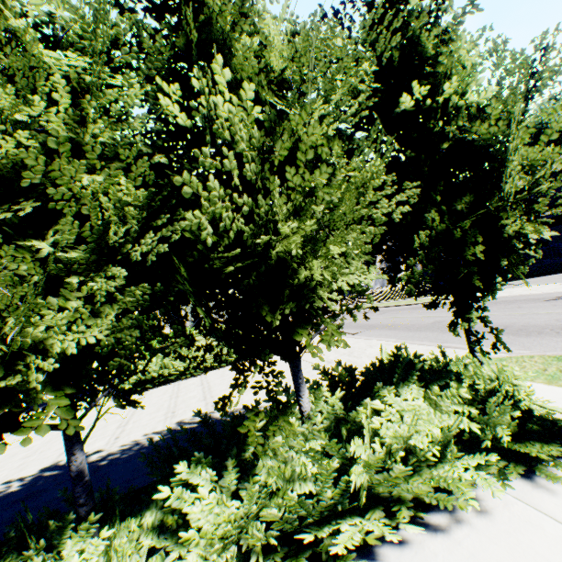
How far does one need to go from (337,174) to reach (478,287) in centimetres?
267

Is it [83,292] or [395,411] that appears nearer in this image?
[83,292]

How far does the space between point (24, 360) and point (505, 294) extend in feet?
69.1

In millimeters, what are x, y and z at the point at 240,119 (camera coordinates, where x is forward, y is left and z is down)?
(2151, 300, -1183)

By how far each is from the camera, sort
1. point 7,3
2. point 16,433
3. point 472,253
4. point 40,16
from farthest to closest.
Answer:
point 472,253, point 40,16, point 7,3, point 16,433

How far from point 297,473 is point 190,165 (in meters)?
3.64

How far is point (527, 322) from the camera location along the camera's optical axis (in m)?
9.94

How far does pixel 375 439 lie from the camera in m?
3.27

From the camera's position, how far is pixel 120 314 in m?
2.98

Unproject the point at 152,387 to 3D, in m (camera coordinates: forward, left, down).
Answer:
(14.45, 6.29, 5.24)

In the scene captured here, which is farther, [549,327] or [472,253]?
[549,327]

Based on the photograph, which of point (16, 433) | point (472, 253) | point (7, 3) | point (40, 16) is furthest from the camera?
point (472, 253)

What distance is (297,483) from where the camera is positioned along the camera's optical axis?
117 inches

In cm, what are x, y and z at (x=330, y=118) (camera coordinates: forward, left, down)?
(269, -45, -150)

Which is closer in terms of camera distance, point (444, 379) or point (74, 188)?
point (74, 188)

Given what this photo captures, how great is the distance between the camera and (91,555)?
2.70 metres

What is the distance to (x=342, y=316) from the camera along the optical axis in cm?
388

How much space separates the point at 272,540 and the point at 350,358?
8.55 metres

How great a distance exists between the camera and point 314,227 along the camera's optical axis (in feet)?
8.48

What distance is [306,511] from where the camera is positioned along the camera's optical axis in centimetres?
271

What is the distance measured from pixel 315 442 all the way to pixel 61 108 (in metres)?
4.08

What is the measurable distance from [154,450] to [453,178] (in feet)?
18.5

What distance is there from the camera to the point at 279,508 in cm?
287
